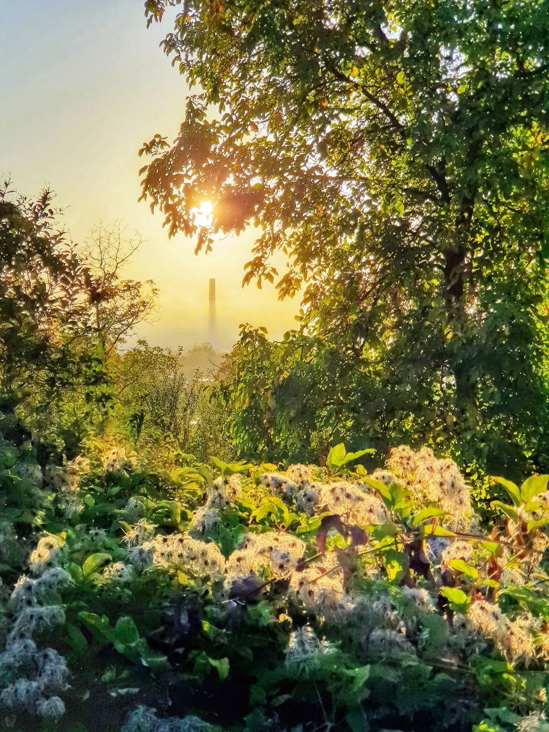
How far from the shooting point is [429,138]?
619 centimetres

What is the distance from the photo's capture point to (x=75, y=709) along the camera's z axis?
1.64 meters

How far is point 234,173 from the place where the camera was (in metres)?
7.43

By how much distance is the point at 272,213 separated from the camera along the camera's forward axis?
23.9ft

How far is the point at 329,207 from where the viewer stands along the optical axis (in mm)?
7355

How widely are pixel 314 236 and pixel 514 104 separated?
8.02 ft

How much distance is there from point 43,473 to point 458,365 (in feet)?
15.3

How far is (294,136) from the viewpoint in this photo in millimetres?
7883

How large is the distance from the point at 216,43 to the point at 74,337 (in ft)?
15.4

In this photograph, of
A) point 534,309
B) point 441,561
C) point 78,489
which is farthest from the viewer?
point 534,309

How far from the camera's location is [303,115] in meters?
7.35

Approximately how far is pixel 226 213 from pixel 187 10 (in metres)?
2.35

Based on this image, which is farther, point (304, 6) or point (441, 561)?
point (304, 6)

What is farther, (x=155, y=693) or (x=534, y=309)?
(x=534, y=309)

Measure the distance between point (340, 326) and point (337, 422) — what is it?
106 cm

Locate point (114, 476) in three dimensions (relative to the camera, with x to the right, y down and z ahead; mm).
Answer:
(-647, 448, 2934)

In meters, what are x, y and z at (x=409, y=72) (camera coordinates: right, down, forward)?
(1.24, -2.70, 6.68)

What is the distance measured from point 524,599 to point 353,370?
17.6 feet

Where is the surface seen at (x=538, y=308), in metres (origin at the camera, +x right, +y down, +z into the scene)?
(2.65, -0.58, 7.27)

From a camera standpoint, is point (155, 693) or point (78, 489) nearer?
point (155, 693)

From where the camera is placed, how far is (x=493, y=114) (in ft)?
20.6

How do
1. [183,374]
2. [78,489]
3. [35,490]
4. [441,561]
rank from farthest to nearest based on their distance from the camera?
[183,374] > [78,489] > [35,490] > [441,561]

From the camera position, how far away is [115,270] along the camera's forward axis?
14.0 m
